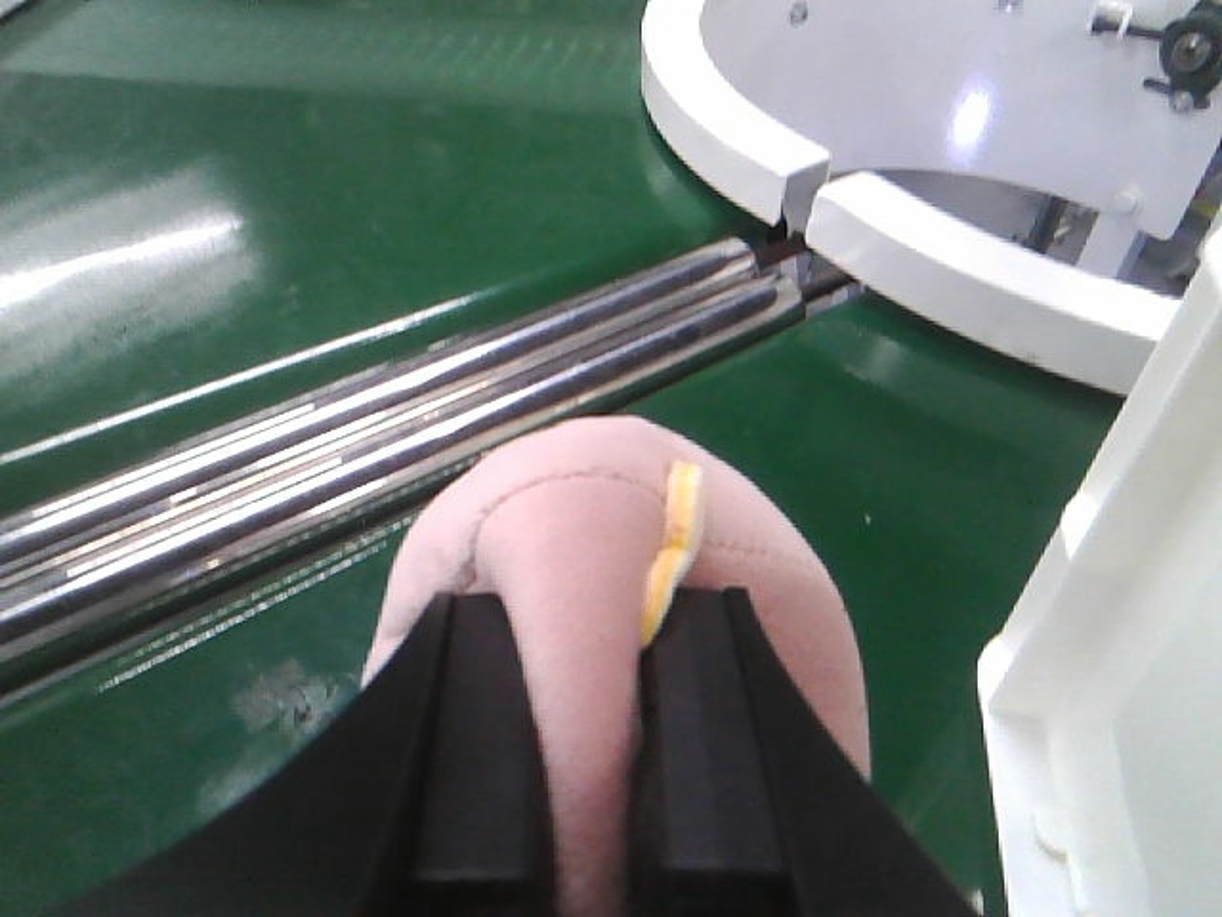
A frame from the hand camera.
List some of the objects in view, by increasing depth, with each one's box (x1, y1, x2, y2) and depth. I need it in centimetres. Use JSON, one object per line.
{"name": "white plastic container", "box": [980, 237, 1222, 917], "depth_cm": 27.0}
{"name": "metal rod", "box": [0, 277, 802, 667], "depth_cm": 34.2}
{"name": "metal rod", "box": [0, 271, 743, 592], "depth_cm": 41.2}
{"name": "metal rod", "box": [0, 239, 756, 567], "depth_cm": 42.3}

